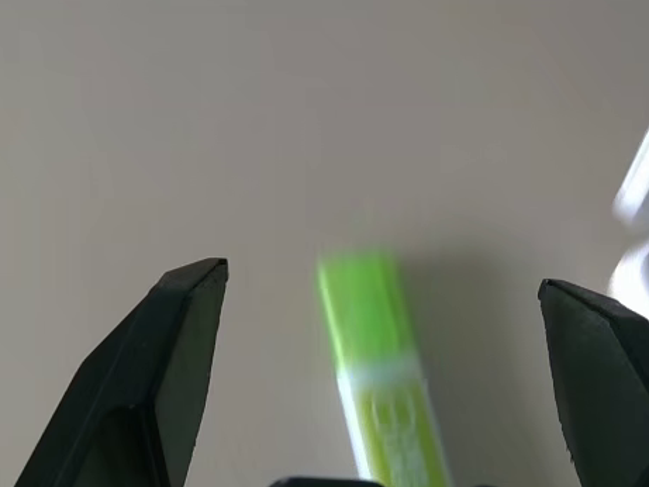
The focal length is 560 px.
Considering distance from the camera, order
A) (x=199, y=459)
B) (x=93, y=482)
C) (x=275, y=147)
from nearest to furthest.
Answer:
1. (x=93, y=482)
2. (x=199, y=459)
3. (x=275, y=147)

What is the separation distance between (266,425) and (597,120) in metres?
0.16

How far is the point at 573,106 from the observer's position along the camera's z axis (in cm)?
20.1

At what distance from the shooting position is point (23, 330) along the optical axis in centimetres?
17.7

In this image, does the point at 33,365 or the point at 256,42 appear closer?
the point at 33,365

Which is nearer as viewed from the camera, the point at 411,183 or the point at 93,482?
the point at 93,482

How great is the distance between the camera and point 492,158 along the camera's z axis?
19.6 centimetres

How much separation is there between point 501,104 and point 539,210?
44 millimetres

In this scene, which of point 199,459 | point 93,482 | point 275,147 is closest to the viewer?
point 93,482

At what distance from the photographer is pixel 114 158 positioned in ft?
0.66

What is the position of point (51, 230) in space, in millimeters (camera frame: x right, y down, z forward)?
(-92, -4, 190)

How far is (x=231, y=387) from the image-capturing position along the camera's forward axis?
0.551ft

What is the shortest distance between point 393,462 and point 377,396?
0.02 m

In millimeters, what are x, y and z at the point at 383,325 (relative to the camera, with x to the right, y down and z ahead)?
(17, 24, 162)

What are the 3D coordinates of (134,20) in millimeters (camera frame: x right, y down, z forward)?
(-75, -88, 225)

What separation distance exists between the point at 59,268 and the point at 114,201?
0.093 ft

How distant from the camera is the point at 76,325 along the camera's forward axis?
0.18 m

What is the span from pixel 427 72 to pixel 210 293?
140 millimetres

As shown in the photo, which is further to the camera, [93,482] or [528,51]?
[528,51]

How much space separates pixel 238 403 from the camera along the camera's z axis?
0.545ft

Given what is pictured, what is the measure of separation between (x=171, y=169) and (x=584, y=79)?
0.15 metres

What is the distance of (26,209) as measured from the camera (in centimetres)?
19.4

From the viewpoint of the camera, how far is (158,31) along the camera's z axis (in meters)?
0.22
